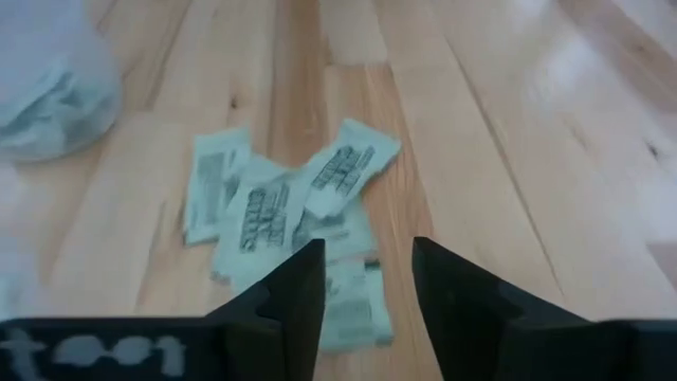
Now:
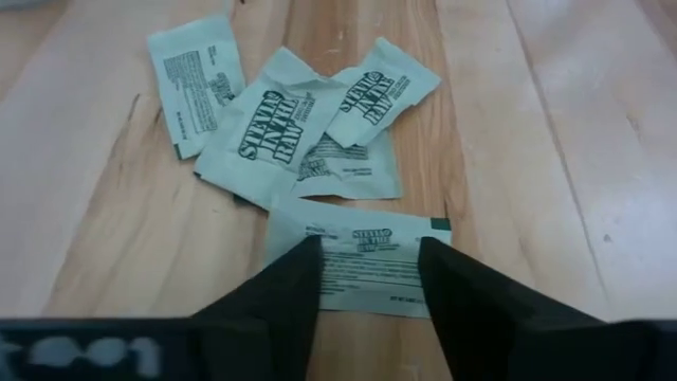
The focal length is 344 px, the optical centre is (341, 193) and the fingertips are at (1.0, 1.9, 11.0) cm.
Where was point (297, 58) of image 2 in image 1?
[268, 160]
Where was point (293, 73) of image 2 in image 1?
[267, 173]
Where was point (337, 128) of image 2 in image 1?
[314, 205]
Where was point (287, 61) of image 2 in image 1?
[260, 166]
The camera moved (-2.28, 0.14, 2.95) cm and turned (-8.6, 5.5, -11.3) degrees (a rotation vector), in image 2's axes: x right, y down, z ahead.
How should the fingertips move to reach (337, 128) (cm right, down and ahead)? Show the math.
In image 1: (314, 205)
Lens distortion: small
Without the rotation = (314, 205) rotated by (8.6, -5.5, 11.3) degrees = (284, 144)
Shift in x = 284 - 337 = -53 px
Pixels from centre = 284 - 341 = -57 px
Depth = (focal length × move right - pixels from centre × move ahead) / shift = (344 × (-2.28) - (-57) × 2.95) / (-53) = (-784.32 - (-168.15)) / (-53) = -616.17 / (-53) = 11.6 cm
Right of the camera = (x - centre x) × depth / focal length = (337 - 341) × 11.6 / 344 = -0.1 cm
Down from the camera = (y - centre y) × depth / focal length = (128 - 193) × 11.6 / 344 = -2.2 cm
Offset = (right, down, depth) - fingertips = (-0.1, -2.2, 11.6) - (1.0, 1.9, 11.0) = (-1.1, -4.1, 0.6) cm
Between the fingers? no
